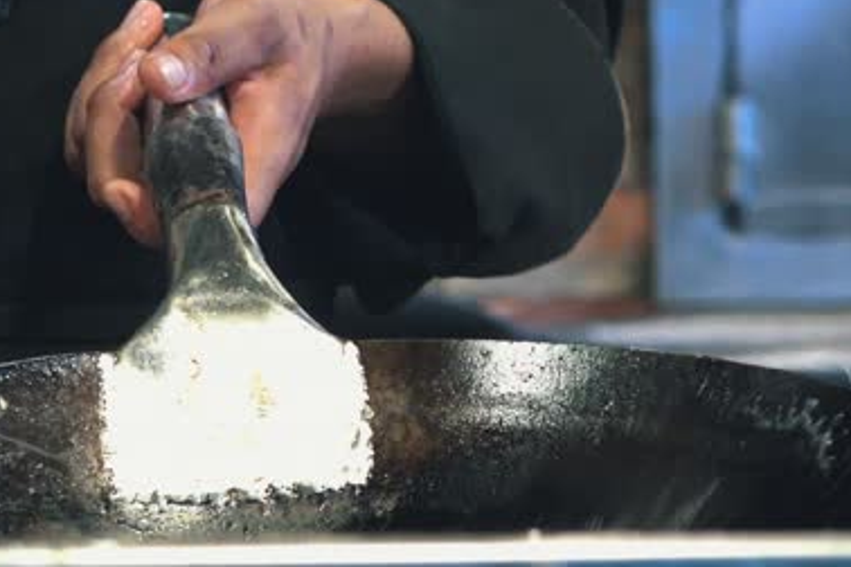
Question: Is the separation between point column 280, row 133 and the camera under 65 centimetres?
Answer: No.

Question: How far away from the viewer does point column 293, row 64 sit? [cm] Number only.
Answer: 122.7

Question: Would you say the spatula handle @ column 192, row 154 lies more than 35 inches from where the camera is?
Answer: Yes.

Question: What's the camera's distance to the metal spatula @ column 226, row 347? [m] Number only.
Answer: 1.049

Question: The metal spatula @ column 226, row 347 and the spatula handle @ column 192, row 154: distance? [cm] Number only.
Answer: 10.5

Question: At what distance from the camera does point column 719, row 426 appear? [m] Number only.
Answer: 1.077

